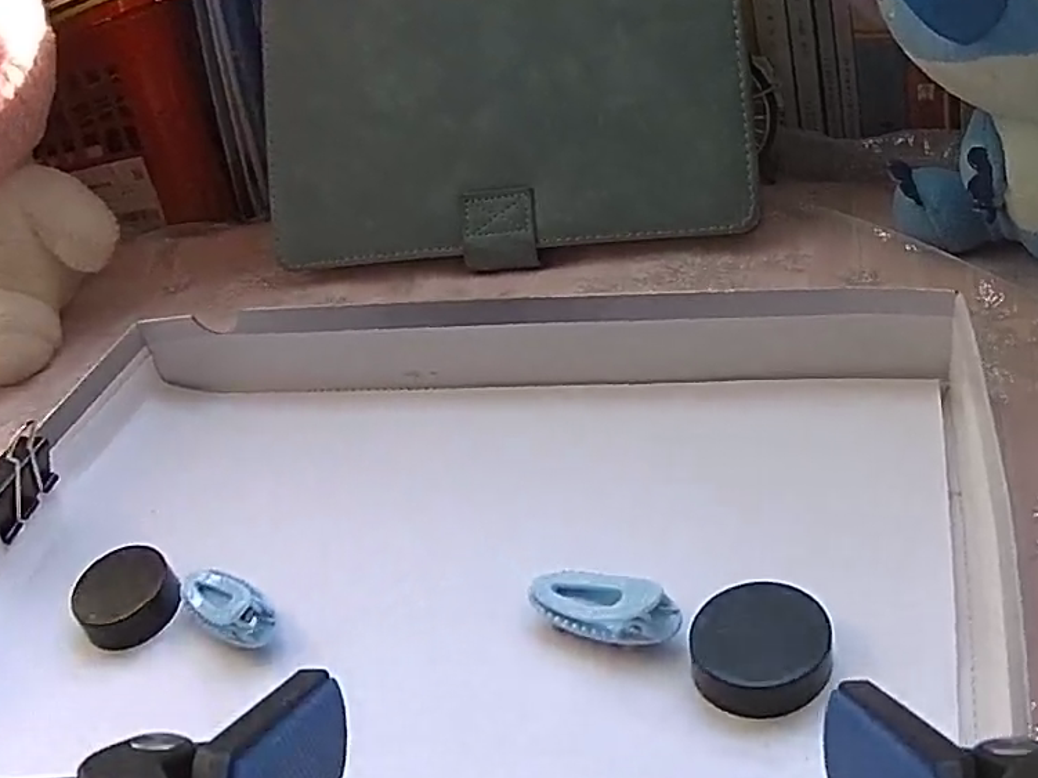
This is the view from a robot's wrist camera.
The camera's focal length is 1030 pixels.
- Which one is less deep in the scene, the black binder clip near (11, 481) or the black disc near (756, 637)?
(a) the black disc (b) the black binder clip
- a
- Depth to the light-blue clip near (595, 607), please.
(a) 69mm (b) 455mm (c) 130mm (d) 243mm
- d
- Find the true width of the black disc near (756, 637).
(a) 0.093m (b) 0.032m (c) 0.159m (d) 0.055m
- b
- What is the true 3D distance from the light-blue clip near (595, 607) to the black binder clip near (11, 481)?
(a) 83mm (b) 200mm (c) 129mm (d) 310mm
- b
